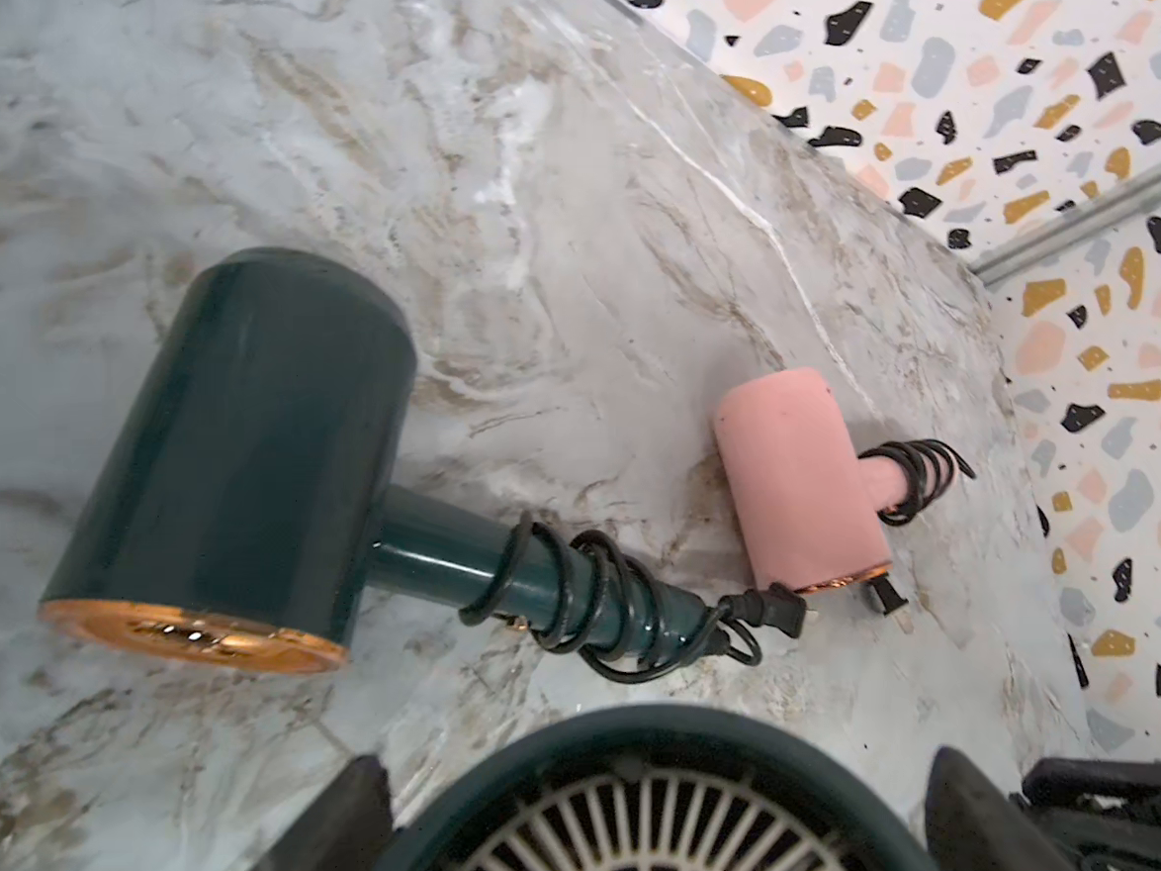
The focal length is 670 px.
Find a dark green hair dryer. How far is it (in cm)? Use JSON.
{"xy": [246, 517], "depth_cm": 17.6}
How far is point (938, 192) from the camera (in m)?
0.72
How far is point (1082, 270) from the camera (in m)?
0.77
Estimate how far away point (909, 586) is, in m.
0.50
